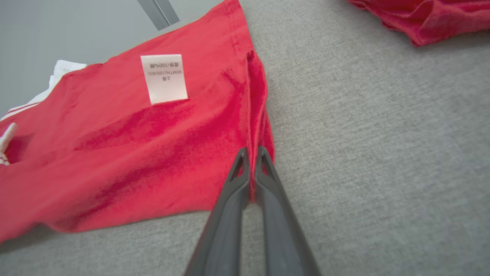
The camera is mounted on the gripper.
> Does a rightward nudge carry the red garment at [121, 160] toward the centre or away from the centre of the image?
toward the centre
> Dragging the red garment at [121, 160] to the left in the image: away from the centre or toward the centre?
away from the centre
